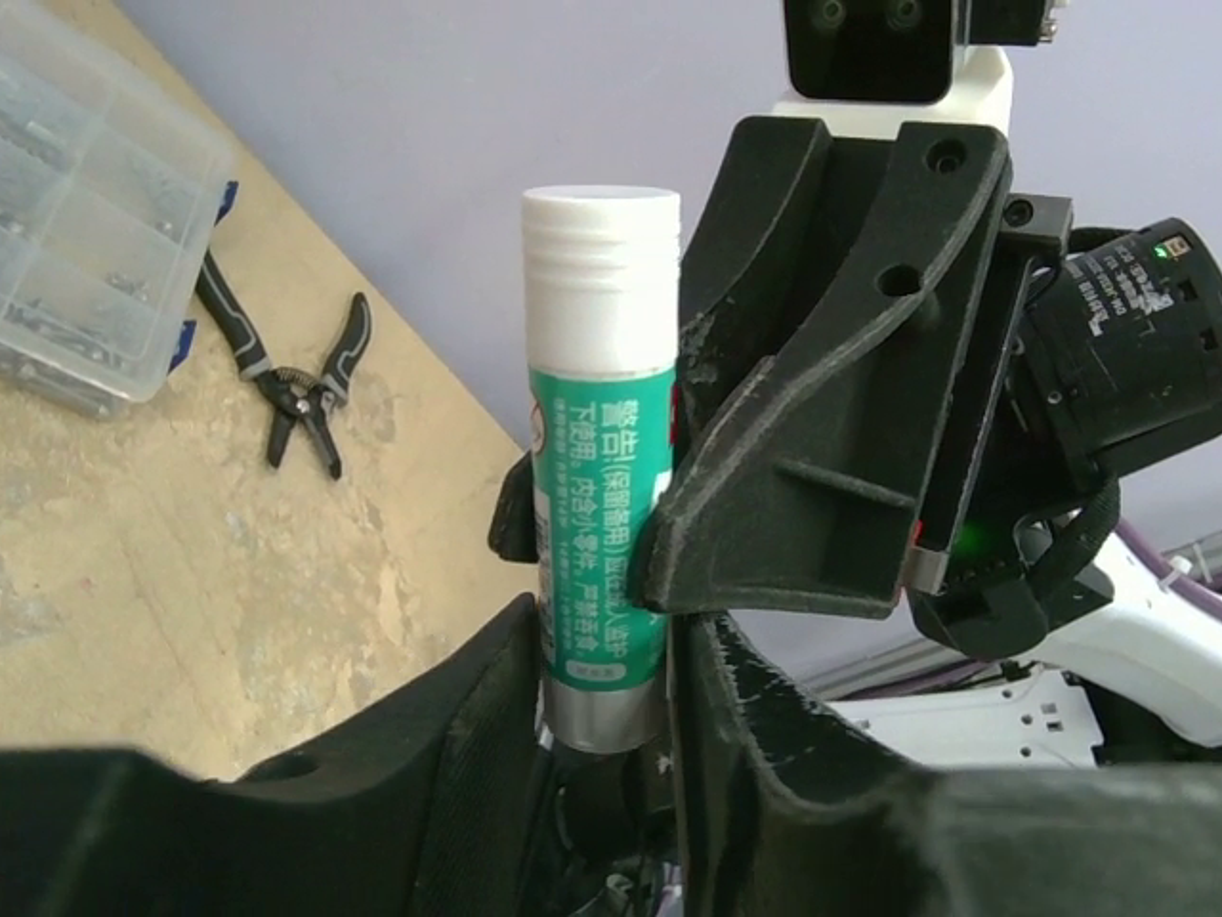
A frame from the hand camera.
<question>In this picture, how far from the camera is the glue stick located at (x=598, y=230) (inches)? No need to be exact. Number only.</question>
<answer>4</answer>
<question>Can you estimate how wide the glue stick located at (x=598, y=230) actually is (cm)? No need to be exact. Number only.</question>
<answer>2</answer>
